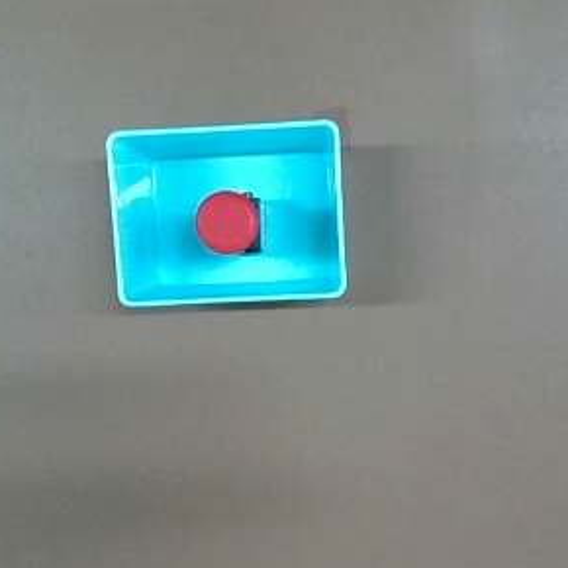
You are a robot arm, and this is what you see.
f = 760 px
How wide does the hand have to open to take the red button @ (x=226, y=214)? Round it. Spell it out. four centimetres
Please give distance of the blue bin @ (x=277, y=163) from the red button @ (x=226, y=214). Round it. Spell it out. nine centimetres
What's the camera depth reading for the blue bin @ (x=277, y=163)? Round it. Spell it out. fifty-three centimetres
